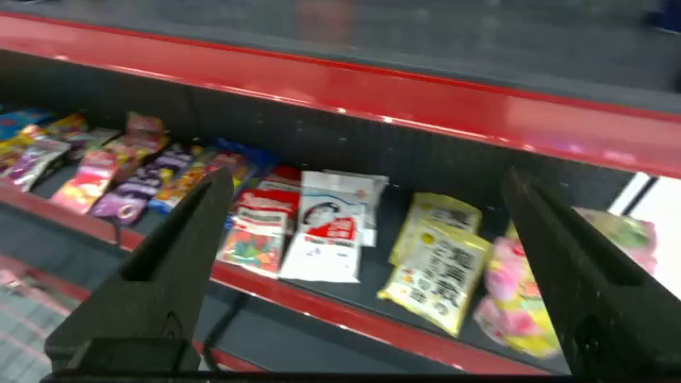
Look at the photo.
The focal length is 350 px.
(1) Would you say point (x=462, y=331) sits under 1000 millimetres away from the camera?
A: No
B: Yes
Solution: B: Yes
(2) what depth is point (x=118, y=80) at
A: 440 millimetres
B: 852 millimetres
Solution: B: 852 millimetres
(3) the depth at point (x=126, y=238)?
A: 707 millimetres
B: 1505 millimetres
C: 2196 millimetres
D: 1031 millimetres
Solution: A: 707 millimetres
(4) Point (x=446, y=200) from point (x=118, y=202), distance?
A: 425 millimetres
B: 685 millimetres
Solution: B: 685 millimetres
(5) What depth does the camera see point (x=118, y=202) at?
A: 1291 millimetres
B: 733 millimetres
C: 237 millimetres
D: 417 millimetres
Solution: B: 733 millimetres
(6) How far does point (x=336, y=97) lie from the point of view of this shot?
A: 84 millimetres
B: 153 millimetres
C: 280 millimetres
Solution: C: 280 millimetres
